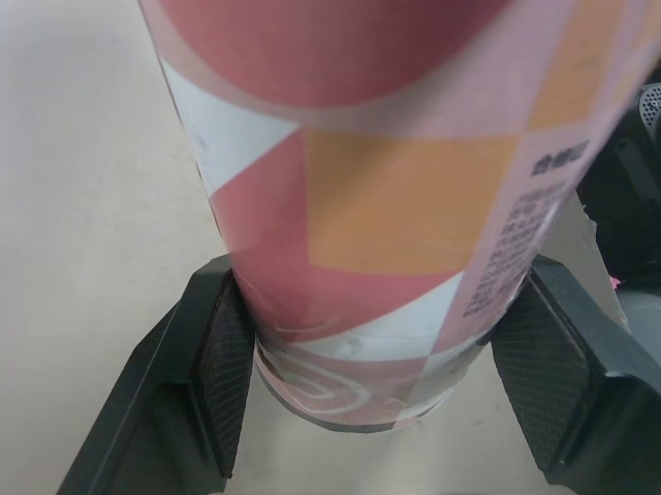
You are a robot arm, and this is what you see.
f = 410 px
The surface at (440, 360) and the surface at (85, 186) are 0.138 metres apart.
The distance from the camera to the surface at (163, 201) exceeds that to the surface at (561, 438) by 0.082 metres.
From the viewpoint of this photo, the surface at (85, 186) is 0.145 metres away.
